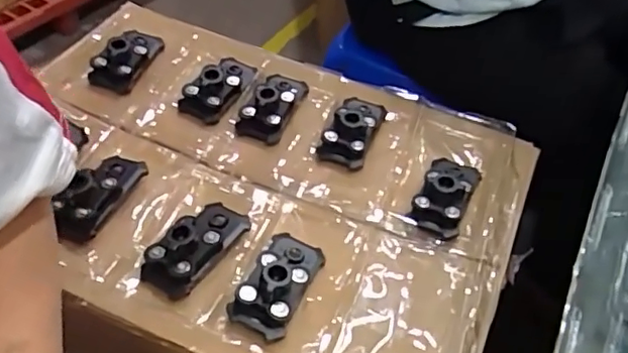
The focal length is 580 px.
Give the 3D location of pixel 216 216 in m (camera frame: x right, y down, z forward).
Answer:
(-0.094, 0.038, 0.560)

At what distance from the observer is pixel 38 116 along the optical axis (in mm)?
305

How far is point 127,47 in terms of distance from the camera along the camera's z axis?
68.3cm

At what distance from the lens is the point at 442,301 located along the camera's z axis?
522 mm

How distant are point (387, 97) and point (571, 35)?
0.337 metres

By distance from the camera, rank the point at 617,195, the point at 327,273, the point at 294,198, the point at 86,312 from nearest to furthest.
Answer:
1. the point at 617,195
2. the point at 86,312
3. the point at 327,273
4. the point at 294,198

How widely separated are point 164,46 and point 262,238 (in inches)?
12.85

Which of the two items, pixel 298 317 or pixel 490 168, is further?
pixel 490 168

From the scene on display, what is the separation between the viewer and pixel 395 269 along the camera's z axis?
0.555m

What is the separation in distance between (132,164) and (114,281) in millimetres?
144

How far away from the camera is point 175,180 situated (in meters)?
0.616

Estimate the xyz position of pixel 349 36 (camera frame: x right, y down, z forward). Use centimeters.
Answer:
(6.2, -24.4, 101.3)

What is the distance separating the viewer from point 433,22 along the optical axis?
86.5cm

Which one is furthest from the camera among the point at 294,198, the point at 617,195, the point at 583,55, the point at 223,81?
the point at 583,55

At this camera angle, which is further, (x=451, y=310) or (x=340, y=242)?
(x=340, y=242)

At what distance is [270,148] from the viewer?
2.133 ft

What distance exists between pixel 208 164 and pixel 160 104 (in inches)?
4.95

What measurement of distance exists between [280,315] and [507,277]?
22.3 cm

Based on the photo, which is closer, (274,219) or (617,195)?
(617,195)

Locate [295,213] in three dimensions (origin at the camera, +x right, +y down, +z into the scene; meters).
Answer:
(-0.019, 0.038, 0.594)

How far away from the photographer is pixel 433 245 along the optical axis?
0.567 metres

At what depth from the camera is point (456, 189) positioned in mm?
576

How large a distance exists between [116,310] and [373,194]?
27.8 centimetres
